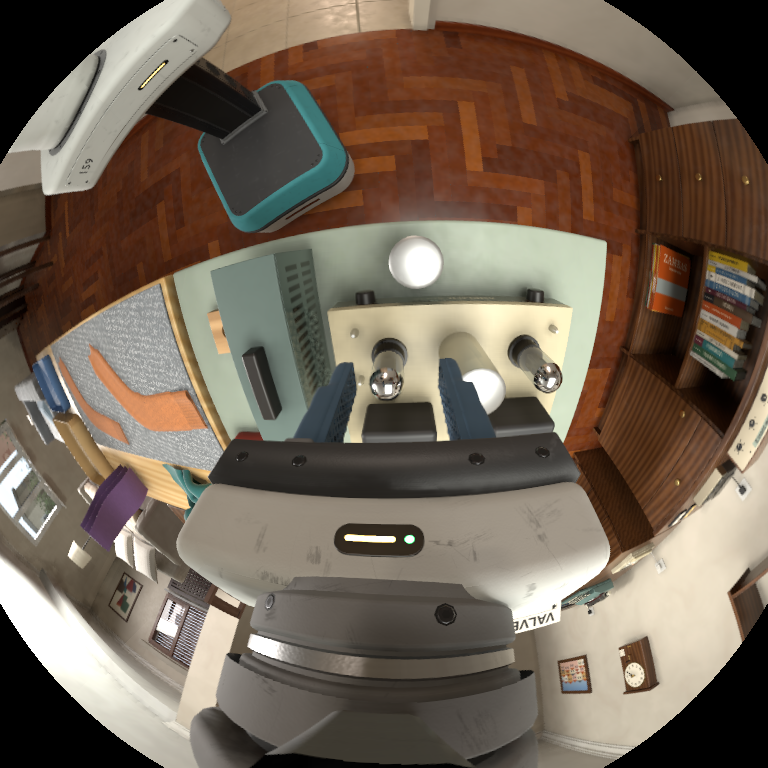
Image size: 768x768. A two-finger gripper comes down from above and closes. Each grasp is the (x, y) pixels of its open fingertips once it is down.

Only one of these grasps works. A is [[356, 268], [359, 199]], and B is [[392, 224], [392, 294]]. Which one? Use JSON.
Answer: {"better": "B", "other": "misses"}

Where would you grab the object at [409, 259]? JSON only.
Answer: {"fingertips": [[387, 283], [443, 237]]}

